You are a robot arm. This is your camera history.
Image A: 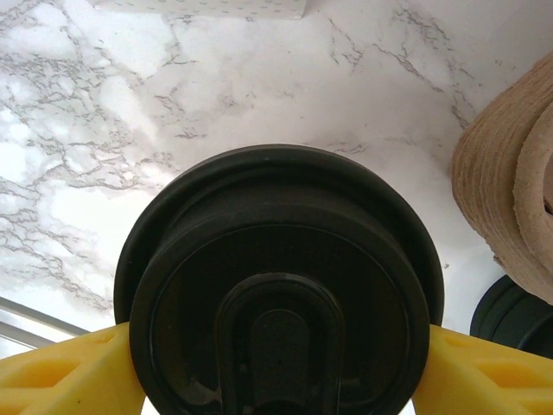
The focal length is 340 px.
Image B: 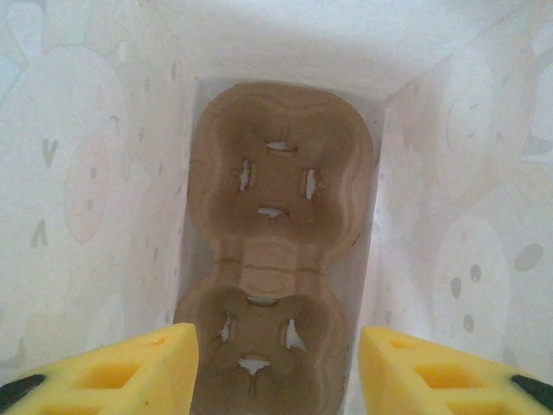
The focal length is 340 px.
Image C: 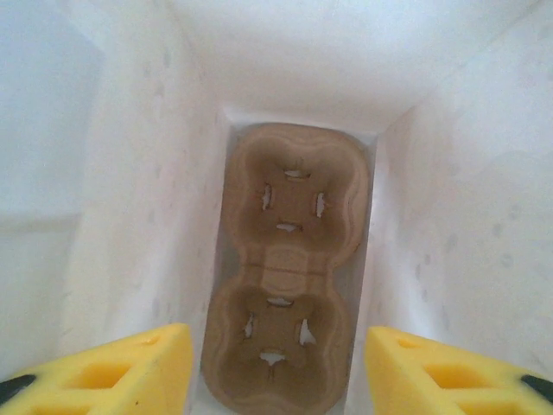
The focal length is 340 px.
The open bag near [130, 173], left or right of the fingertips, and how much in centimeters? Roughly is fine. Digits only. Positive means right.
-5
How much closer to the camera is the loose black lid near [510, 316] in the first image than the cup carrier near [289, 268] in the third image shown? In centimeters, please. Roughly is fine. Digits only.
6
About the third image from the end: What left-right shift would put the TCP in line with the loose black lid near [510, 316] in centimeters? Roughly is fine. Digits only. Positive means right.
13
